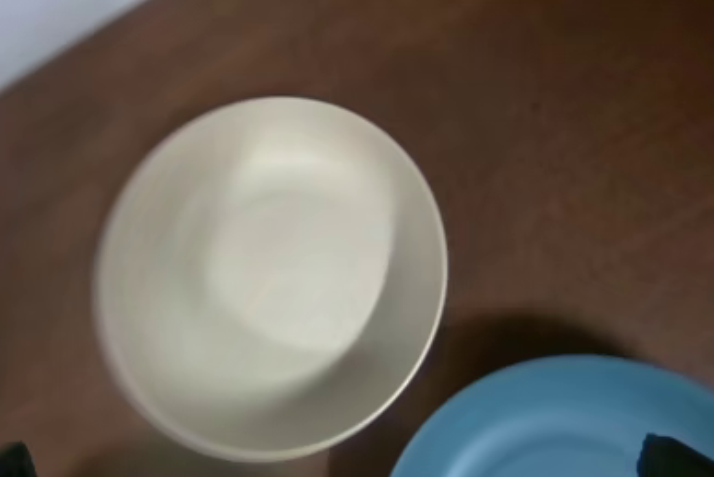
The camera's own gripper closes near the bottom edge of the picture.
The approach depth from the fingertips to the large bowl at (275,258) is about 28 cm.
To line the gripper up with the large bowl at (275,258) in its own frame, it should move 3 cm to the left and 9 cm down.
